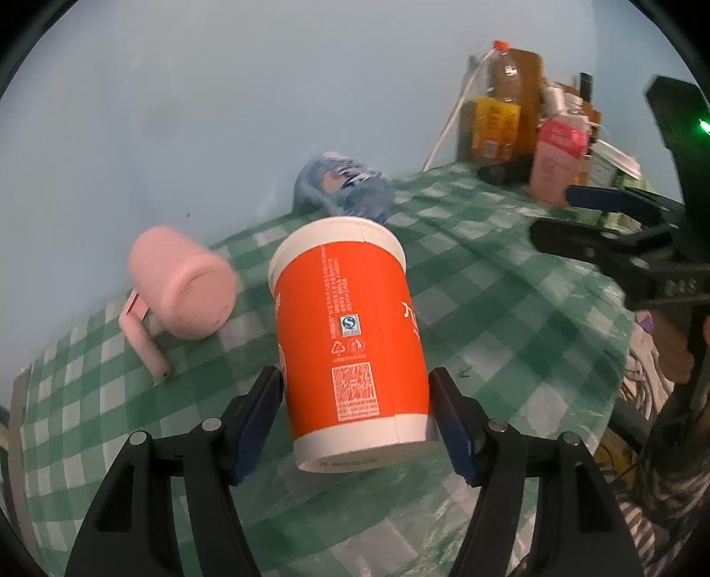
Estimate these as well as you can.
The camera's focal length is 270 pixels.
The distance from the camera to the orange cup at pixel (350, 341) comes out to 0.099 m.
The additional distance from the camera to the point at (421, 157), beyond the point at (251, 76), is 0.214 m.
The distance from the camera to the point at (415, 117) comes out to 0.355 m.
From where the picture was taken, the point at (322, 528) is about 0.107 m away.
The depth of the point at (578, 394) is 0.144 m.
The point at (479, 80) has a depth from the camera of 0.359 m.
